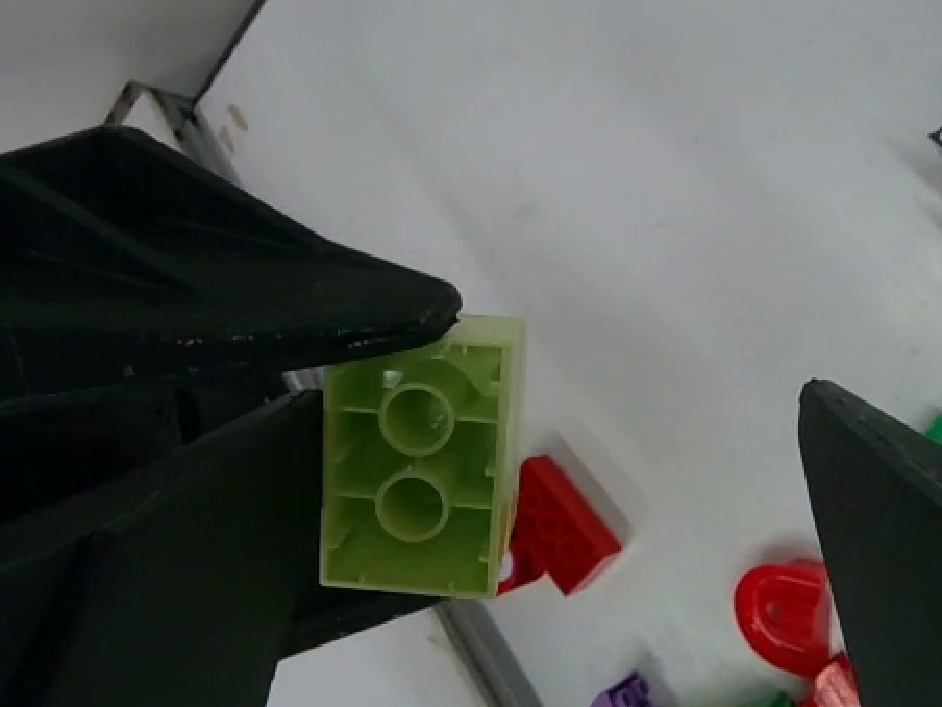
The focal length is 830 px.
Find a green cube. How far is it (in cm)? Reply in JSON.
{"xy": [419, 420], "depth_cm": 14.6}
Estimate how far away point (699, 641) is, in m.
0.388
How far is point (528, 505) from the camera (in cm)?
41.8
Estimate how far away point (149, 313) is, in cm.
12.1
